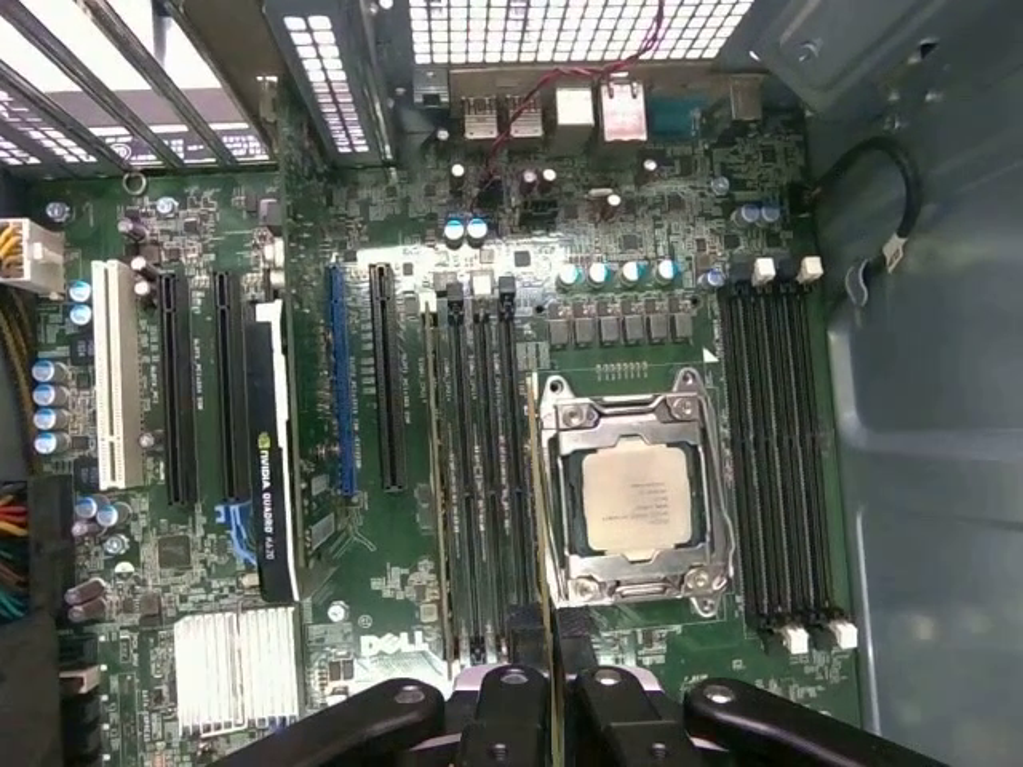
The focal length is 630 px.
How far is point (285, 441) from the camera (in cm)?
18.3
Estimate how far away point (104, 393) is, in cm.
23.2
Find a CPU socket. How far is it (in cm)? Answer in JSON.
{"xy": [636, 512], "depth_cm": 25.3}
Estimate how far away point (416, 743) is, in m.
0.103
